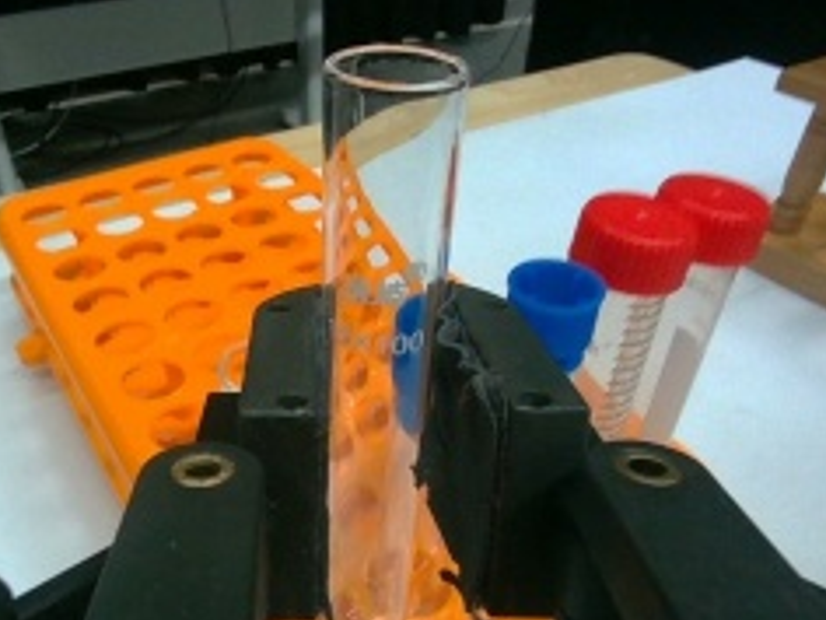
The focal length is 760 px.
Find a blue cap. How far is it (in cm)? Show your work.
Position in the image: (558, 288)
Edges: (532, 259), (589, 334)
Apparent size = √((589 − 532)² + (334 − 259)²) = 94 px
True size ≈ 1.7 cm
Distance = focal length × true size / apparent size = 760 × 1.7 / 94 = 13.7 cm
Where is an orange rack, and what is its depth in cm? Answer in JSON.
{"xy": [155, 246], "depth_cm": 27.6}
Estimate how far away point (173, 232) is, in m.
0.280
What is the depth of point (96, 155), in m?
1.867
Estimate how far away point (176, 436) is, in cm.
20.0
